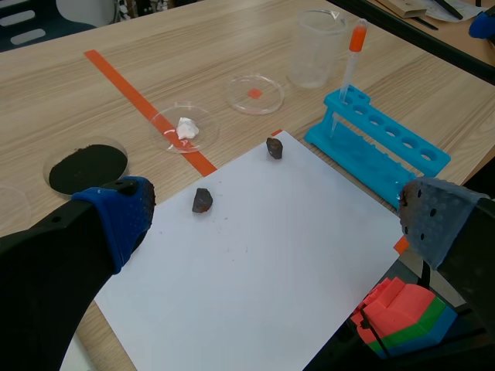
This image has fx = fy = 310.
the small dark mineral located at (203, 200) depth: 31.8 centimetres.
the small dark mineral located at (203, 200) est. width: 2.0 centimetres.
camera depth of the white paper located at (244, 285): 28.5 centimetres.
